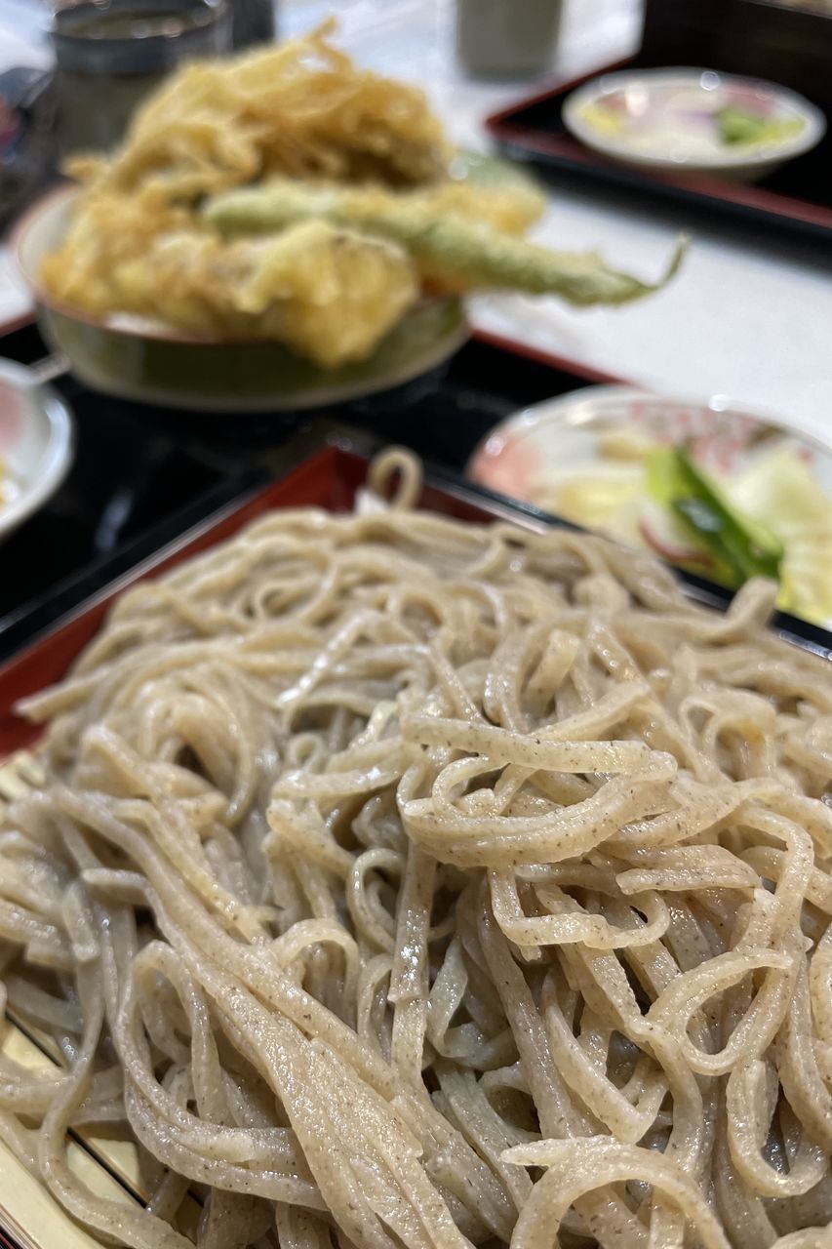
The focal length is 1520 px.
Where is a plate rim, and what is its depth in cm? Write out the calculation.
Pixel: (697, 161)
Opposite edges: (562, 111), (824, 132)
Span in pixels = √((824 − 562)² + (132 − 111)²) = 263 px
Real span ≈ 11.0 cm
Distance from the camera = focal length × real span / span in pixels = 1520 × 11.0 / 263 = 63.6 cm
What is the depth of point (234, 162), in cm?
50.6
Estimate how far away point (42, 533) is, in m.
0.471
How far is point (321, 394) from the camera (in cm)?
49.6
